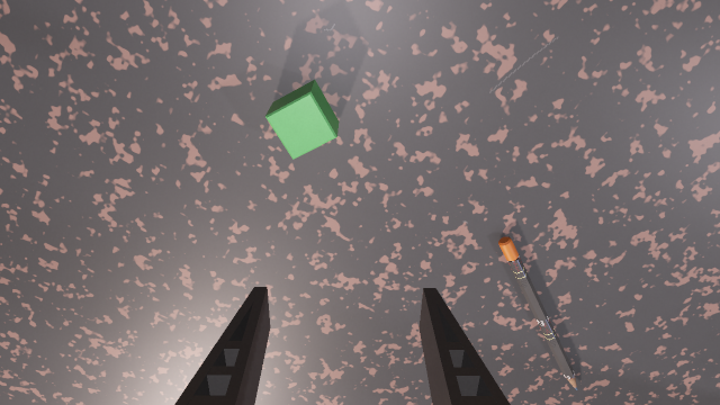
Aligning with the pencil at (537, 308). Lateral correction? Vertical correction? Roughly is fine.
right: 12 cm, then down: 11 cm
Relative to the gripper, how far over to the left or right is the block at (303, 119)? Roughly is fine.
left: 2 cm
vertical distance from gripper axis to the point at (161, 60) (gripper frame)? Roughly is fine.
up: 5 cm
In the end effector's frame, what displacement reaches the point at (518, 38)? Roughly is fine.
right: 9 cm, then up: 6 cm, then forward: 14 cm
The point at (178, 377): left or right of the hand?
left
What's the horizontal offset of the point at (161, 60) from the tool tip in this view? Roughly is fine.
left: 9 cm
